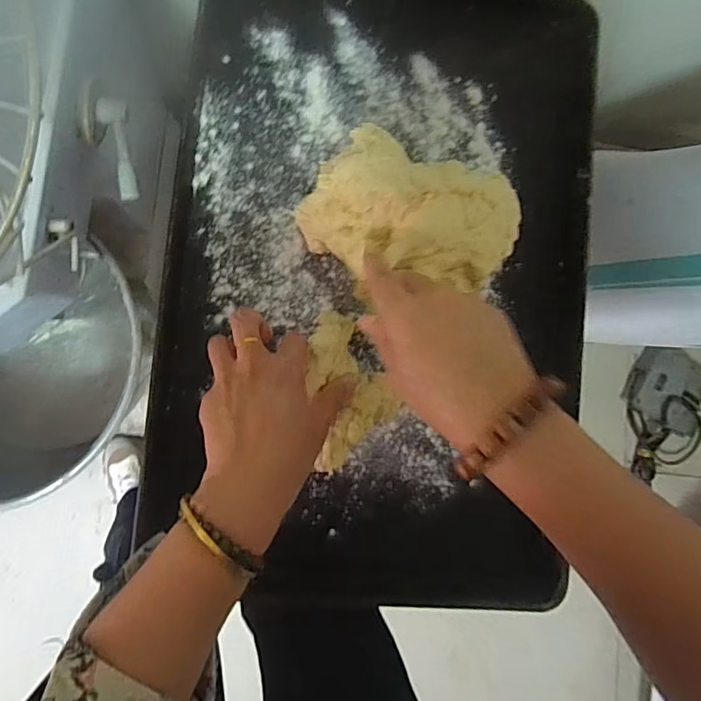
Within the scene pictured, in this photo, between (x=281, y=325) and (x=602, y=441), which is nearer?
(x=281, y=325)

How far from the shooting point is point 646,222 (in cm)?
75.6

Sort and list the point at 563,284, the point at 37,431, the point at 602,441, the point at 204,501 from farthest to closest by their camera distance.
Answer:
the point at 602,441 → the point at 37,431 → the point at 563,284 → the point at 204,501

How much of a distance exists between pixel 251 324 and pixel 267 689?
1.909ft

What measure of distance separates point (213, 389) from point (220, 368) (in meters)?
0.017

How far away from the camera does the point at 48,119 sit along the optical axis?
1.337ft

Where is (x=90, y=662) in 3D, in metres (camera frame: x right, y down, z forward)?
(-0.144, 0.167, 0.293)

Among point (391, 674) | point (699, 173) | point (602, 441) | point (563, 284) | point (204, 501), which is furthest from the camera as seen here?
point (602, 441)

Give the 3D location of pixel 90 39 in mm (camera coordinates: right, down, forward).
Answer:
(-279, -332, 466)

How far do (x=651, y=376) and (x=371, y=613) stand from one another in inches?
42.46

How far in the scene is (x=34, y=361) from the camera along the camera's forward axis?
2.933 ft

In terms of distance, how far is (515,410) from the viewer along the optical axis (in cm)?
29.2

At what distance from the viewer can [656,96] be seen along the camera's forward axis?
1.142 meters

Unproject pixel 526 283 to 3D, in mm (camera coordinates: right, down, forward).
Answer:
(182, -75, 557)

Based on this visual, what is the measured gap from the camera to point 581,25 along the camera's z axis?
0.492 meters

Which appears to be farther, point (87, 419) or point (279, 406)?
point (87, 419)

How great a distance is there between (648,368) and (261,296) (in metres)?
1.356

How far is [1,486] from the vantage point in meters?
0.863

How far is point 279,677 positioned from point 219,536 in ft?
1.798

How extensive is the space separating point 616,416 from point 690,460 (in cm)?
22.2

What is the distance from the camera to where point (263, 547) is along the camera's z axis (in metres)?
0.349

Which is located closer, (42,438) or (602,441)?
(42,438)

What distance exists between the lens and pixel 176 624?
0.328 meters
